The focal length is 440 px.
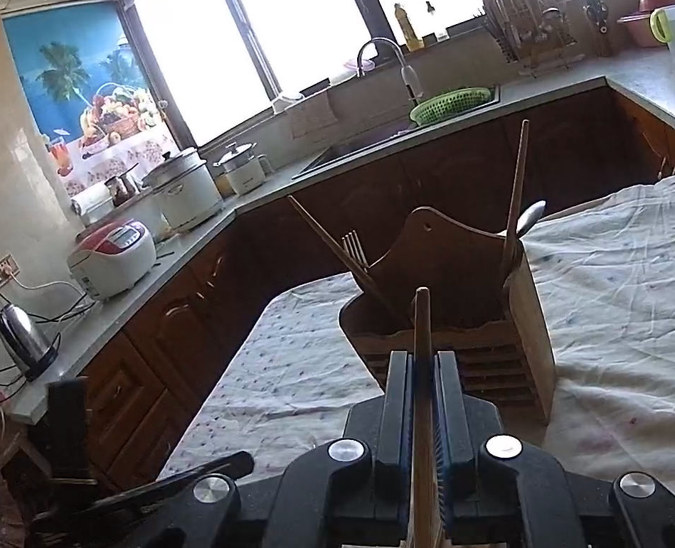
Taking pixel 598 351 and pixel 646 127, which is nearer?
pixel 598 351

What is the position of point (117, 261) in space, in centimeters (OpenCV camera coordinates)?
(-68.5, -3.0, 123.4)

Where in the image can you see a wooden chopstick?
(422, 323)

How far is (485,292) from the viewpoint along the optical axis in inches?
12.24

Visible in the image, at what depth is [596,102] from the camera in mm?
1095

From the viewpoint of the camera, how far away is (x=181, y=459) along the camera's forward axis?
18.69 inches

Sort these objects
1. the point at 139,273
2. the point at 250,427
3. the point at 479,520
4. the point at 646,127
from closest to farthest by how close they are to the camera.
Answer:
the point at 479,520, the point at 250,427, the point at 646,127, the point at 139,273

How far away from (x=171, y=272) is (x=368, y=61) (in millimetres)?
1146

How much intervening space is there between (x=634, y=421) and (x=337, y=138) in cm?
173.1

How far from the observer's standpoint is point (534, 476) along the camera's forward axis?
0.066 metres

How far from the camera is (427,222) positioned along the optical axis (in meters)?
0.327

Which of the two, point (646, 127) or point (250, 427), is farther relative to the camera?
point (646, 127)

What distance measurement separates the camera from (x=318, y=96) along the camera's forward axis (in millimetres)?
1761

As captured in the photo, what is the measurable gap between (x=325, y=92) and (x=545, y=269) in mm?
1512

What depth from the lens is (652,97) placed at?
0.653 meters

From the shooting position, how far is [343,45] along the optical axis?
5.722ft

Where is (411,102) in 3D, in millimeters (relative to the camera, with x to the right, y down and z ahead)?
(282, -687, 1643)

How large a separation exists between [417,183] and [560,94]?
0.536m
